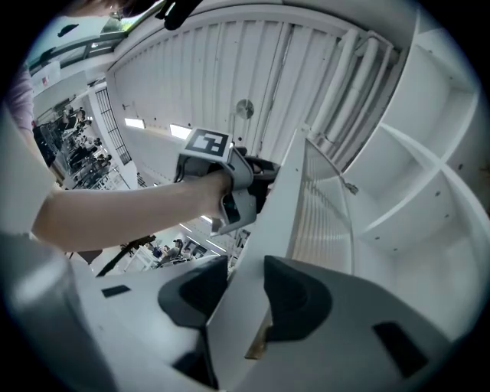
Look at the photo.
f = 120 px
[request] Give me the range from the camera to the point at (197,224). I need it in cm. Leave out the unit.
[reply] 542.3
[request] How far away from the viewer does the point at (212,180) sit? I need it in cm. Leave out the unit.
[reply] 15.7
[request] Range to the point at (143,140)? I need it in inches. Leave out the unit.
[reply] 106.6
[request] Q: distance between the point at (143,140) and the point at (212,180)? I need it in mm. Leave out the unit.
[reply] 4382
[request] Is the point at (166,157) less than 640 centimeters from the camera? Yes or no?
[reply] yes
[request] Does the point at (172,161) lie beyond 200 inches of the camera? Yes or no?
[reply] no
